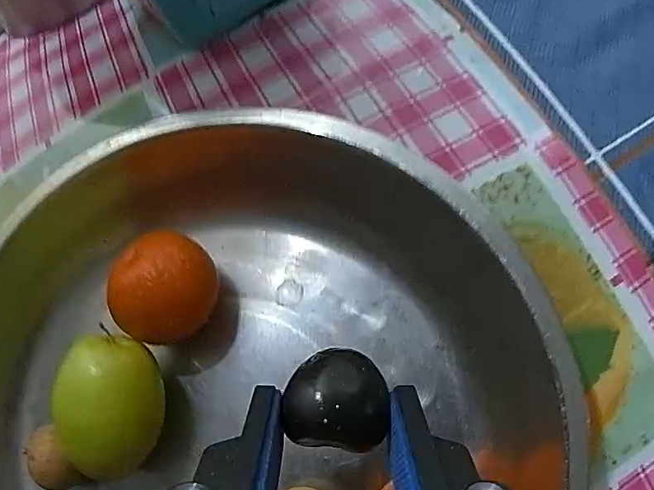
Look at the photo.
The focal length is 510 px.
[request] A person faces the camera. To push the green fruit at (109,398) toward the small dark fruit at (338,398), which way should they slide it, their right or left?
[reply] Left.
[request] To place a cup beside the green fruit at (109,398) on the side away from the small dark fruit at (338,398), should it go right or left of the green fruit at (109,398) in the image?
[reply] Left.
